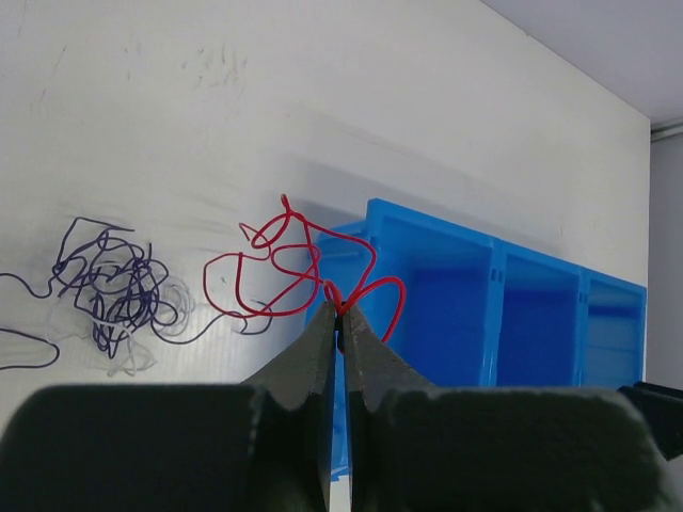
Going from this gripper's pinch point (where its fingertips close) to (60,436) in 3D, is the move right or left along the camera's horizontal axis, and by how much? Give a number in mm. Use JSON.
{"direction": "left", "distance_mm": 19}

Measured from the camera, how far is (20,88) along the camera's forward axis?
1.000ft

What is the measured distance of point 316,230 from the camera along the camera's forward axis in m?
0.43

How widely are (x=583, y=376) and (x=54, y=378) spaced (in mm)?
513

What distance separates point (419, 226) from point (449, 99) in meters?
0.27

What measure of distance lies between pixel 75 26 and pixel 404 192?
1.126ft

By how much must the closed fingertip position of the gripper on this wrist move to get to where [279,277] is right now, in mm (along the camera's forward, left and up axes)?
(254, 61, 2)

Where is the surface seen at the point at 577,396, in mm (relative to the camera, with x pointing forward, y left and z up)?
(33, -18, -11)

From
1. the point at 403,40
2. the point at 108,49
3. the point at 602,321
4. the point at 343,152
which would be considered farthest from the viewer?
the point at 602,321

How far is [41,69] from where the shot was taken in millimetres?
312

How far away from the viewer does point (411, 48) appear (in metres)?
0.51

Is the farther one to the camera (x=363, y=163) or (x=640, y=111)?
(x=640, y=111)

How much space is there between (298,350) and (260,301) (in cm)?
30.4

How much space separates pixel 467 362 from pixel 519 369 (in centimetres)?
16.0

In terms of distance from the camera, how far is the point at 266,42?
0.41 m

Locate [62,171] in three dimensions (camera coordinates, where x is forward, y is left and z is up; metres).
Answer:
(0.316, 0.215, 0.070)

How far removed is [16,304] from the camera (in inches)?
11.73

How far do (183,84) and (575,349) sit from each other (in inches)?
19.15

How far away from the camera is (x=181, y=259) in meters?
0.36

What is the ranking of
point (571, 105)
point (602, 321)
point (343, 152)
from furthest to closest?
1. point (571, 105)
2. point (602, 321)
3. point (343, 152)

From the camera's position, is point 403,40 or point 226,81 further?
point 403,40

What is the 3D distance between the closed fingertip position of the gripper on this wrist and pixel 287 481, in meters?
0.10

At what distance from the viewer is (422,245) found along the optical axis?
0.41 meters

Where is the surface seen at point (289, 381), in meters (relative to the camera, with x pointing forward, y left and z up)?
(0.079, 0.010, -0.022)

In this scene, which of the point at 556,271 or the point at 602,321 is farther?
the point at 602,321

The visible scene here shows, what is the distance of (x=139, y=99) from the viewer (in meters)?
0.35

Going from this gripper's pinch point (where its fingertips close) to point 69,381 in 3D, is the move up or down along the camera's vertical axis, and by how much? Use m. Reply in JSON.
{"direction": "down", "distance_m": 0.072}
